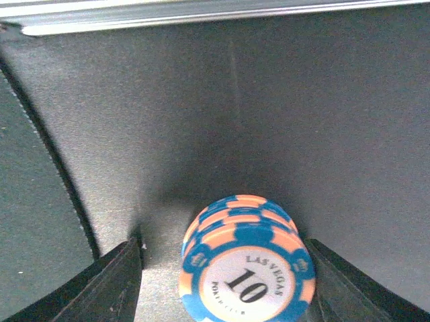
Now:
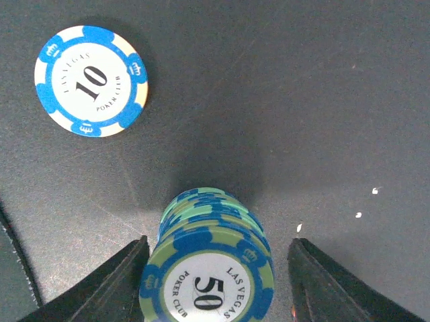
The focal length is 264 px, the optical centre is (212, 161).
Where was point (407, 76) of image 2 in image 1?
out of view
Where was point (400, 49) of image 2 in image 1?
out of view
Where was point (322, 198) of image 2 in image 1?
out of view
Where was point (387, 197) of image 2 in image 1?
out of view
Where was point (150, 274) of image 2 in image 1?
moved
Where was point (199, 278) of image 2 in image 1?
moved
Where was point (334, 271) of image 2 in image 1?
on the gripper
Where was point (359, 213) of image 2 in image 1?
out of view
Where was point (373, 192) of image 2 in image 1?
out of view
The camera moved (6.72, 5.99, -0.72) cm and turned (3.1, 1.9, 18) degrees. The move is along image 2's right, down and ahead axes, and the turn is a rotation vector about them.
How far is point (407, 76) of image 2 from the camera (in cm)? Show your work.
In image 1: out of view, so can't triangulate
Depth by eye ≈ 11.5 cm
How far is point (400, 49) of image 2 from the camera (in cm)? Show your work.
In image 1: out of view, so can't triangulate
Depth by eye ≈ 11.2 cm
